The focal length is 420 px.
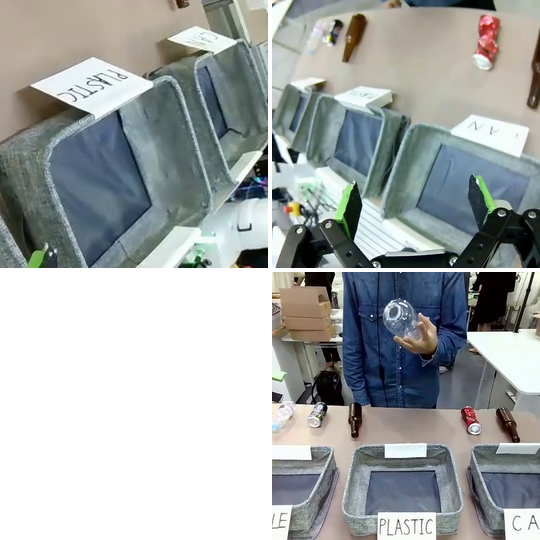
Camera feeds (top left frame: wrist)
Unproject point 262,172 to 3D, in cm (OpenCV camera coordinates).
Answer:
(64.9, 18.9, 201.9)

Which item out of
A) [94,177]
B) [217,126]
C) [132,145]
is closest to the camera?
[94,177]

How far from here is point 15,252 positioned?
0.327 metres

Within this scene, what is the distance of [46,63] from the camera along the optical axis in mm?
531

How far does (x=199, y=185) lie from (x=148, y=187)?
82 millimetres

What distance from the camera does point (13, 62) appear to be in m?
0.488

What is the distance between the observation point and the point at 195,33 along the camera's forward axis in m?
0.778

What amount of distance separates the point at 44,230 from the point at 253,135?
613mm

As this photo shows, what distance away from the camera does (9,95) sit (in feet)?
1.555

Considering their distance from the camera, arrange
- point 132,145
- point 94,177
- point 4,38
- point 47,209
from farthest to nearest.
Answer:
point 132,145 → point 94,177 → point 4,38 → point 47,209

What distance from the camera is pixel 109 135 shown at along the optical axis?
596mm

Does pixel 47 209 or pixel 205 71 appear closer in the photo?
pixel 47 209

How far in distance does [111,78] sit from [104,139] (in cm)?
10.5

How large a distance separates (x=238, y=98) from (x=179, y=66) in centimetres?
27.6

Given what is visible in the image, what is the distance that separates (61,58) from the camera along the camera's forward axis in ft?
1.818

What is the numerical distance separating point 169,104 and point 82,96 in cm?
17.5

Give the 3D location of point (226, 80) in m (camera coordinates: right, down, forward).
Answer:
(0.202, -0.119, 0.894)

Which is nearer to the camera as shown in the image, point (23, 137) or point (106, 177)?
point (23, 137)

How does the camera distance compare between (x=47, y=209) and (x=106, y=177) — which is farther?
(x=106, y=177)

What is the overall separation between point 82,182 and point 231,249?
1.677 feet

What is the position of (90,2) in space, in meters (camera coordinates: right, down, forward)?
(-0.067, -0.206, 0.628)

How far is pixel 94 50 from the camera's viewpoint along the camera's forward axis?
61.4 centimetres

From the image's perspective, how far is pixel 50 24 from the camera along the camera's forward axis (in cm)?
55.0
